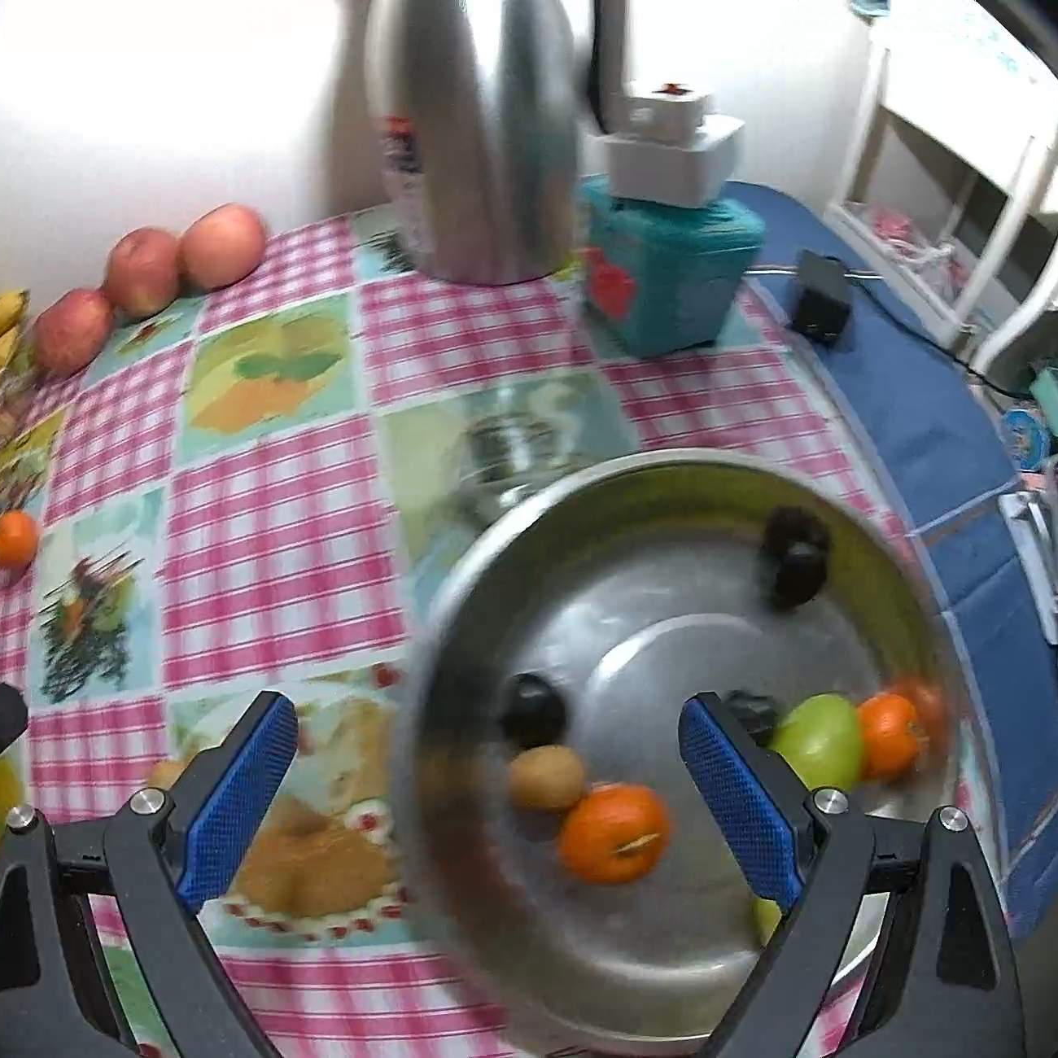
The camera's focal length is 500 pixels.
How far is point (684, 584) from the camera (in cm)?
19.9
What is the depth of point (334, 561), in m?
0.214
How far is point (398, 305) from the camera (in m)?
0.279
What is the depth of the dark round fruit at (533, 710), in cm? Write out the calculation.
True span ≈ 2.4 cm
Endpoints: (501, 715), (568, 705)
Span in the image = sqrt((568 - 501)^2 + (715 - 705)^2) = 68 px
Depth = focal length * true span / span in the image = 500 * 2.4 / 68 = 17.6 cm
